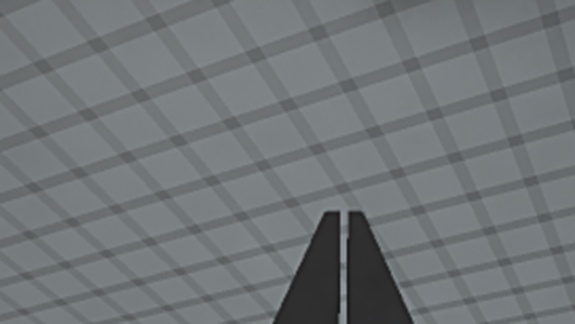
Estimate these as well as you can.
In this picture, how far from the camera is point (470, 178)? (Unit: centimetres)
roughly 17.6 centimetres

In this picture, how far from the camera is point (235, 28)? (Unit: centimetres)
roughly 15.3 centimetres

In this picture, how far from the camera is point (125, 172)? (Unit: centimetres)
roughly 18.8 centimetres

